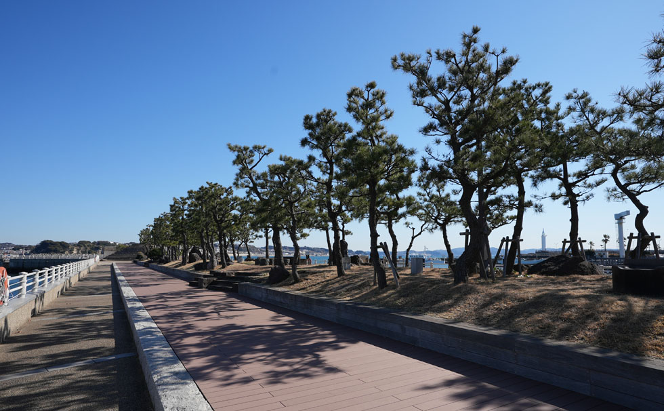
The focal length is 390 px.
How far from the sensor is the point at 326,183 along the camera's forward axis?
604 inches

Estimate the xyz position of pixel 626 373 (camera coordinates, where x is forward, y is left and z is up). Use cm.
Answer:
(400, -304, -173)

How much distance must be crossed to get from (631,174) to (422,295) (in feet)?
26.6

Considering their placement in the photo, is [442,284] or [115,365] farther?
[442,284]

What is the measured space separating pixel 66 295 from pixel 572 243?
20487mm

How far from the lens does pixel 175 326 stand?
8477 mm

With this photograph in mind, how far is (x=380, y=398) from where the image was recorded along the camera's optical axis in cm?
428

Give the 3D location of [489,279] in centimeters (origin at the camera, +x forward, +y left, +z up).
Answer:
(1049, -426, -199)

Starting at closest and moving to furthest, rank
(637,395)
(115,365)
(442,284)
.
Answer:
(637,395), (115,365), (442,284)

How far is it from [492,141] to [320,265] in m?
13.6

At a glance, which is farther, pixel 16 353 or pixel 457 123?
pixel 457 123

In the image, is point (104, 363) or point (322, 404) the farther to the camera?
point (104, 363)

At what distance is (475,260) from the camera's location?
11.5 meters

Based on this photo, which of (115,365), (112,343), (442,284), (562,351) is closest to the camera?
(562,351)

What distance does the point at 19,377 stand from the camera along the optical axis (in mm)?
5617

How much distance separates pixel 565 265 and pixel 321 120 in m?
9.26

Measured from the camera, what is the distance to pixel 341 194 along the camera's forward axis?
42.3 ft

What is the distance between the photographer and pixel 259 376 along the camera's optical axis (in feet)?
16.5

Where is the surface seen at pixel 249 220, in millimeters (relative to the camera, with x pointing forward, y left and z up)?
(28984, 6157, -1140)

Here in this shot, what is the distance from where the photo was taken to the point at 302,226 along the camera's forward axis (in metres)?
19.2

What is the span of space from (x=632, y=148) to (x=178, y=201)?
39635 millimetres

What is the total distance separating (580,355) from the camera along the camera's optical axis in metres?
4.39

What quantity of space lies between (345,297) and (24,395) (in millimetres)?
6698
